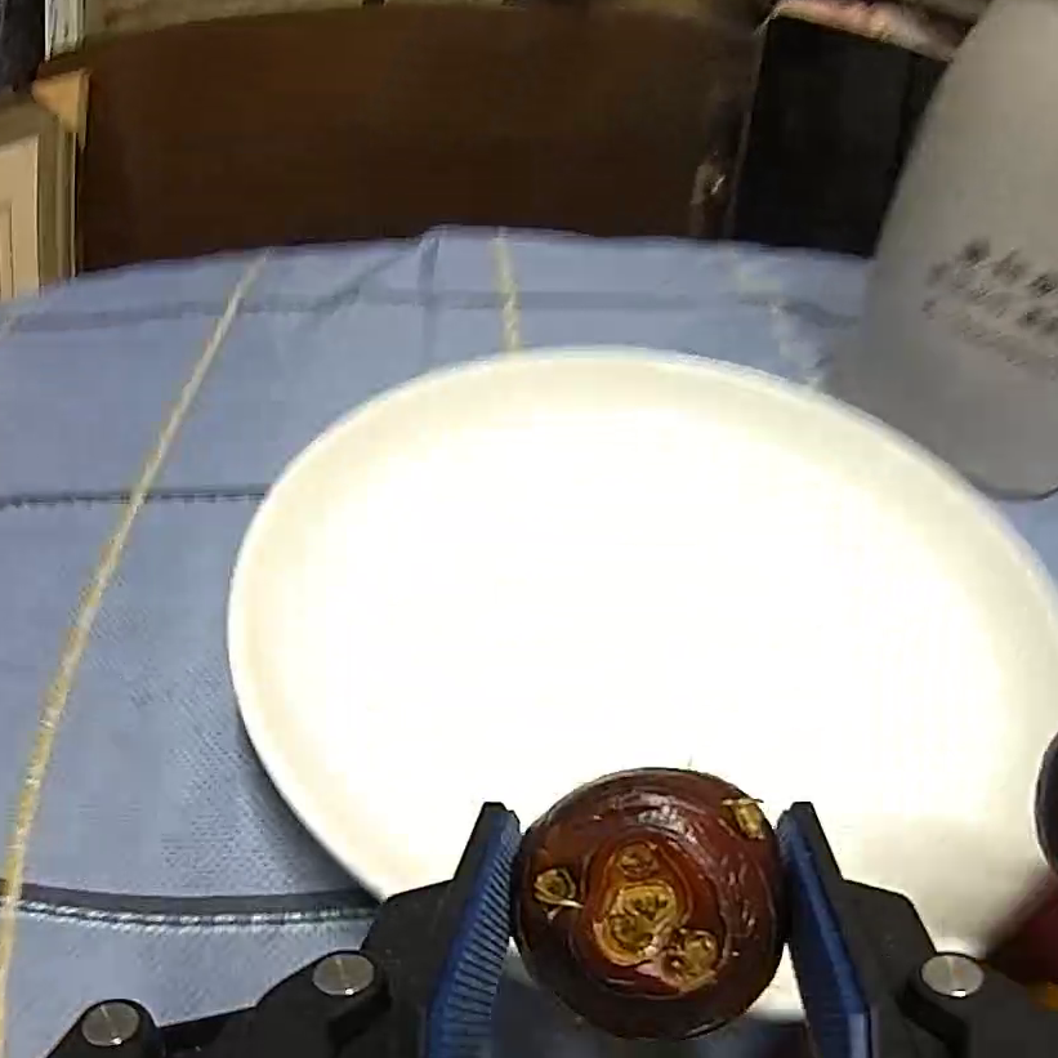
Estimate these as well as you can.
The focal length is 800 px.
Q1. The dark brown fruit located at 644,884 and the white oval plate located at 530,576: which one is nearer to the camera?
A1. dark brown fruit

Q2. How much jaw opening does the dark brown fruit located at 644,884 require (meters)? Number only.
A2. 0.037

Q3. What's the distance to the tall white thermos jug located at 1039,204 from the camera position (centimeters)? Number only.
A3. 26.7

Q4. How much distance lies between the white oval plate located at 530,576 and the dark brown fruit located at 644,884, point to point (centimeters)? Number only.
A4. 16.9

